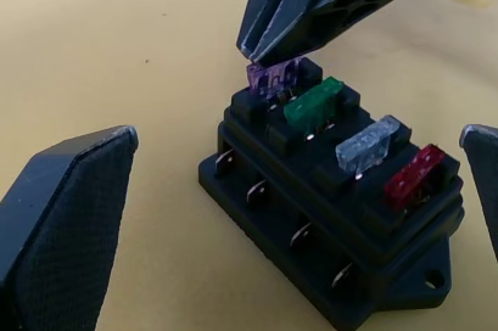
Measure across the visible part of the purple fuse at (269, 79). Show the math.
Actual span: about 1.4 cm
Endpoints: (248, 82), (297, 76)
Apparent span = sqrt((297 - 248)^2 + (82 - 76)^2) = 49 px
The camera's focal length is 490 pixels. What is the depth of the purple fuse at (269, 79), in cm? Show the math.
Distance = focal length * actual span / apparent span = 490 * 1.4 / 49 = 14.0 cm
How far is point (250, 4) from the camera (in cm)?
13.6
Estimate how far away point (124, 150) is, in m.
0.099
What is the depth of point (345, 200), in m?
0.119
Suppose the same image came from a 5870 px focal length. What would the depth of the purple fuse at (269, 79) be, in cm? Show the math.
Distance = focal length * actual span / apparent span = 5870 * 1.4 / 49 = 167.7 cm
